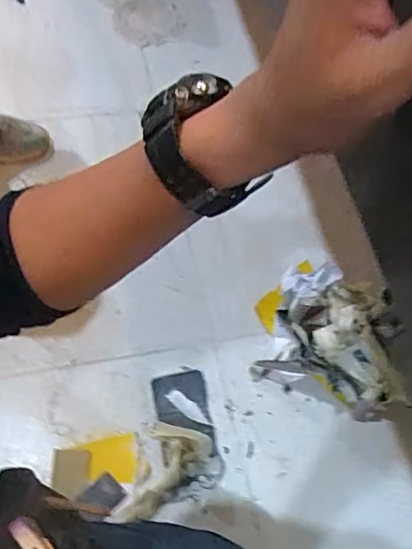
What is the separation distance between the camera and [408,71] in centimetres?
21.3

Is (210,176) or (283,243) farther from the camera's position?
(283,243)

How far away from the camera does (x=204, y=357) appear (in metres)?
0.97

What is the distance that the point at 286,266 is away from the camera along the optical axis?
1074 millimetres

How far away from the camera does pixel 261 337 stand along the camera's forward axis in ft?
3.28

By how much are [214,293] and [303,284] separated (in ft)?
0.62

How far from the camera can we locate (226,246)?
1.10 meters

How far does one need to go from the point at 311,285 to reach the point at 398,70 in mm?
745

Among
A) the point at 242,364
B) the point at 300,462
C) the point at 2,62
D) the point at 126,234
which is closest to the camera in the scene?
the point at 126,234

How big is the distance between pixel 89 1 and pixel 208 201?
1.35m

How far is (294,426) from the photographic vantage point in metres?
0.91

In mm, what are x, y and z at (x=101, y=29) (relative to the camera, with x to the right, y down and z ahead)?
(-257, -590, 1455)

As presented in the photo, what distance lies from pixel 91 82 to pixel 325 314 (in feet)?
3.16

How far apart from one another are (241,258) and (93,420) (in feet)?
1.41

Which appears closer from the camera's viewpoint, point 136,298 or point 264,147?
point 264,147

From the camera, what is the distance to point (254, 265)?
1.08 meters

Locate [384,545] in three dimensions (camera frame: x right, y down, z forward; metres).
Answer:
(0.285, 0.429, 0.793)

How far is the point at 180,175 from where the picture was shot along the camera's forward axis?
1.018ft

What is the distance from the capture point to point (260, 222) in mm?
1133

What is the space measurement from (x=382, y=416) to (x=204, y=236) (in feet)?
1.60

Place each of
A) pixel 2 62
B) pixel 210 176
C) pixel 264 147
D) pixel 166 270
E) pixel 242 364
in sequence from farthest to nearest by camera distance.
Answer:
pixel 2 62 > pixel 166 270 > pixel 242 364 > pixel 210 176 > pixel 264 147

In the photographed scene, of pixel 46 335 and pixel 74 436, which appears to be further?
pixel 46 335

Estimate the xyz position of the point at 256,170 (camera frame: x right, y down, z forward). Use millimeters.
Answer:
(26, -52, 291)
